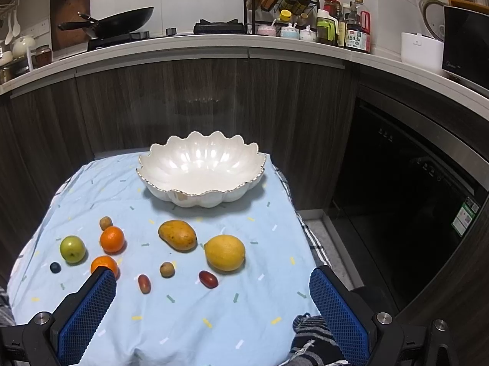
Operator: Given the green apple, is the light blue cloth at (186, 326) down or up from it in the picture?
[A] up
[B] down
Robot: B
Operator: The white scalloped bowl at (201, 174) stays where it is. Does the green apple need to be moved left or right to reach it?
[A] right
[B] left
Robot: A
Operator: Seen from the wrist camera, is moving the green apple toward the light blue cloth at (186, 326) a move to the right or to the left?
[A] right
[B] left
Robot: A
